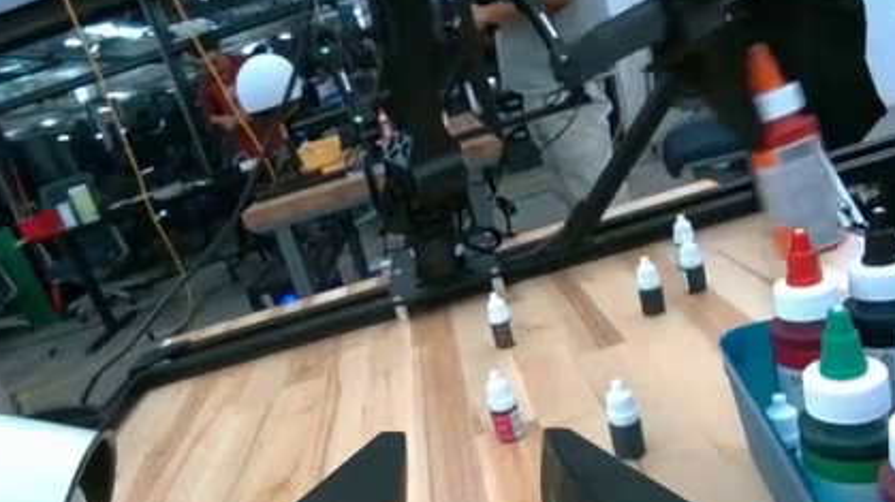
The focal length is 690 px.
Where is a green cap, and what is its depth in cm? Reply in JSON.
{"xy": [844, 355], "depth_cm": 24.4}
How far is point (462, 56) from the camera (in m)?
0.656
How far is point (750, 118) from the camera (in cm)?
38.5
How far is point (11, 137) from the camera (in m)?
3.953
